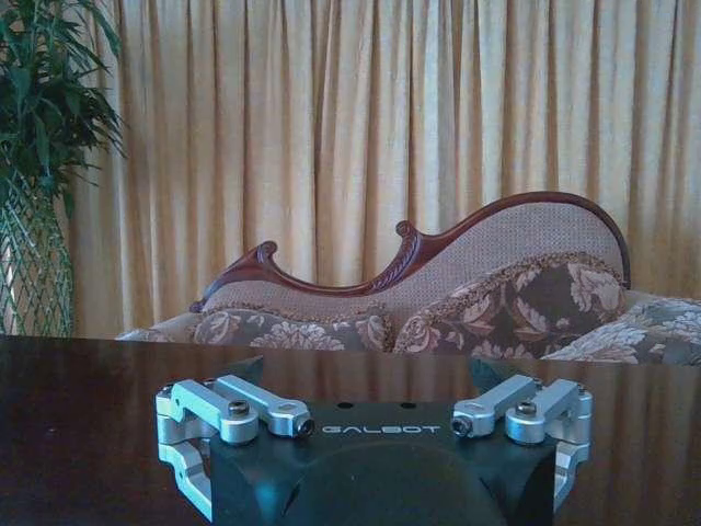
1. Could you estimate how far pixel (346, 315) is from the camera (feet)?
5.1 feet
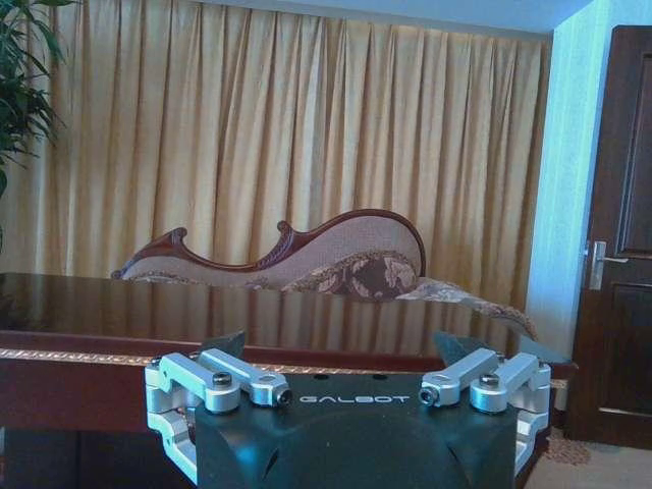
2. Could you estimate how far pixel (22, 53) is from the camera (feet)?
6.9 feet
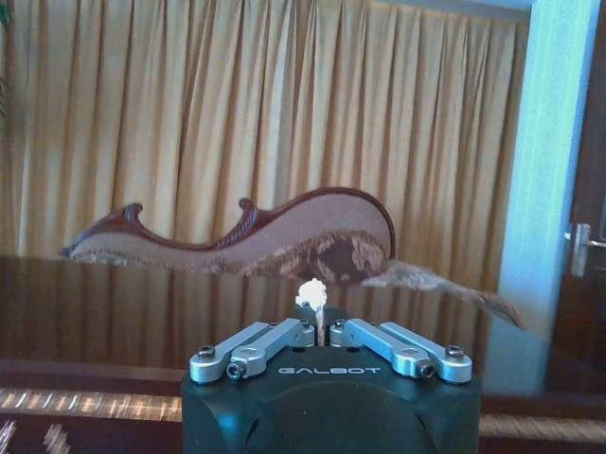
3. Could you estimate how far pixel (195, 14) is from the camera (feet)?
7.6 feet
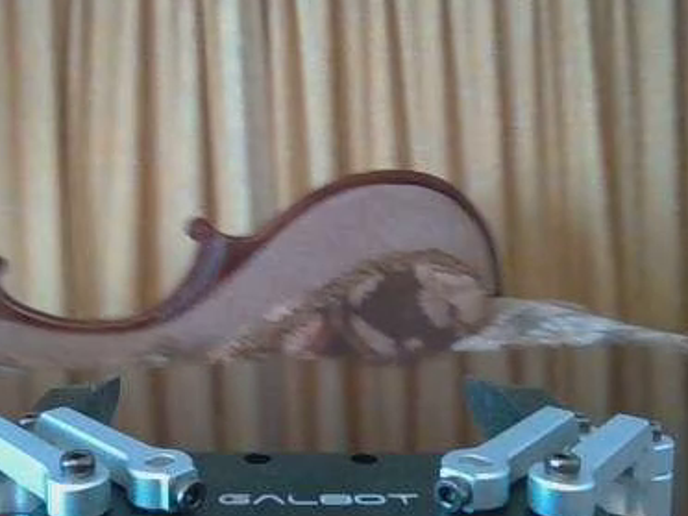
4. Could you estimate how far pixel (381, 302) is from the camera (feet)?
5.5 feet
